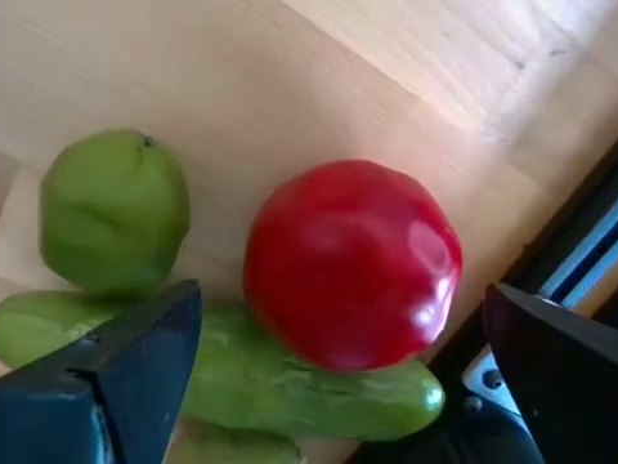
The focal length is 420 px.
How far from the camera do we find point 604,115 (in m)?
0.168

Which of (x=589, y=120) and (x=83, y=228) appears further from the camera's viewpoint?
(x=589, y=120)

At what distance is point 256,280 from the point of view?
0.141 meters

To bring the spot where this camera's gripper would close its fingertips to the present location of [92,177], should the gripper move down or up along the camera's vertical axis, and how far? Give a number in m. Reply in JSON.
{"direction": "up", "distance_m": 0.035}

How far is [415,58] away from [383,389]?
130 millimetres

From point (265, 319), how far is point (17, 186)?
11.3cm

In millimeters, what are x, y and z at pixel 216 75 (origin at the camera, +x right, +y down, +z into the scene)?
(-34, -58, 155)

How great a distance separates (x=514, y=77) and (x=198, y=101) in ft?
0.401

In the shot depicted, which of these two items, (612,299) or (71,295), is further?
(612,299)

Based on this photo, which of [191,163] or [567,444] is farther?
[191,163]

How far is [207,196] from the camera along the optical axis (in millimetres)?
172

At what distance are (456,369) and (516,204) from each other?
0.082m

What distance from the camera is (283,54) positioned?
0.154 m

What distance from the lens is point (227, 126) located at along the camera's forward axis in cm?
16.2

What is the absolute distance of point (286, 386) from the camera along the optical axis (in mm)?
162

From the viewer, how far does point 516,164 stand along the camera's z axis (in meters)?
0.175

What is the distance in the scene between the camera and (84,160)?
0.426ft

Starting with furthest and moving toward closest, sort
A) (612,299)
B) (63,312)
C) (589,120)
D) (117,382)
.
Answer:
(612,299), (589,120), (63,312), (117,382)

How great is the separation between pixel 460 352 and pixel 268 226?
12.3cm

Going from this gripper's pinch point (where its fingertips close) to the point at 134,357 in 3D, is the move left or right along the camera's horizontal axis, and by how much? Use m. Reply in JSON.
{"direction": "left", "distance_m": 0.040}

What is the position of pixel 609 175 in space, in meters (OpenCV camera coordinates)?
(0.128, -0.024, 0.174)

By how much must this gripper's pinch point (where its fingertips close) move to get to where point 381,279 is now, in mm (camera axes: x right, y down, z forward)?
(10, -4, 19)

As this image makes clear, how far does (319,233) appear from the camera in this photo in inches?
5.06

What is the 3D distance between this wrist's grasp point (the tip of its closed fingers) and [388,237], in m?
0.027

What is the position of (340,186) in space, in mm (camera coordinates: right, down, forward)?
(10, -15, 135)

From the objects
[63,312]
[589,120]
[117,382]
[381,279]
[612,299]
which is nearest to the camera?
[117,382]

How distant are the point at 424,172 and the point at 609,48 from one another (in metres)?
0.084
